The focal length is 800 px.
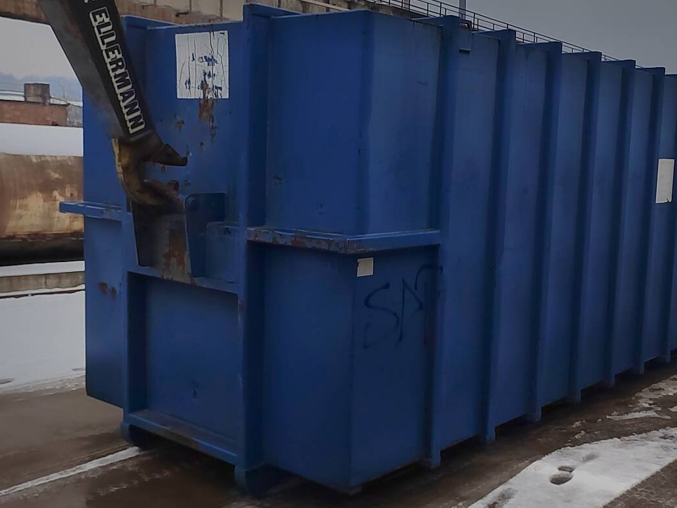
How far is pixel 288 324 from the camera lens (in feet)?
14.5

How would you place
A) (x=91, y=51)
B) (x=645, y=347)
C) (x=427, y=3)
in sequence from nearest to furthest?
(x=91, y=51)
(x=645, y=347)
(x=427, y=3)

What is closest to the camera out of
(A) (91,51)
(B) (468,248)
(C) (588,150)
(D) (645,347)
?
(A) (91,51)

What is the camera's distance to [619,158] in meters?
6.14

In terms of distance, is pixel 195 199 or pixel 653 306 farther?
pixel 653 306

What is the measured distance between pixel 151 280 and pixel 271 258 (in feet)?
3.55

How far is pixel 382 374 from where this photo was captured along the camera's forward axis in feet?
14.4

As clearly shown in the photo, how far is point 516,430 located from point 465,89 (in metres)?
2.51

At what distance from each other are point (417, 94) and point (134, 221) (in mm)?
1740

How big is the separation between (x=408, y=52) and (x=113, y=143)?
1.61 m

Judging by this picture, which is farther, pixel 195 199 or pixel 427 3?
pixel 427 3

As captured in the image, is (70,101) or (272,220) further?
(70,101)

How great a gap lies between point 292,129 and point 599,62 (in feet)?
8.76

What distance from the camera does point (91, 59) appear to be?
3.85 m

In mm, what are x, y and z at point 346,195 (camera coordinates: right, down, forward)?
(43, -298, 4085)

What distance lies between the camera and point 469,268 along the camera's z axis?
4.86 metres

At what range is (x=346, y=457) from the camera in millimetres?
4243

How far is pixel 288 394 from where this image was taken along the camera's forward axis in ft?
14.7

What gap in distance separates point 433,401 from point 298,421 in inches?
31.6

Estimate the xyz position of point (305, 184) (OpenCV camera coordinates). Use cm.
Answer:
(-17, -37, 427)

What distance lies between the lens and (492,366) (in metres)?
5.09

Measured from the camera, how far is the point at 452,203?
462 cm

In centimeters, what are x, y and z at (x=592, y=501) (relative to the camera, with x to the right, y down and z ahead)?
(146, 142, 449)
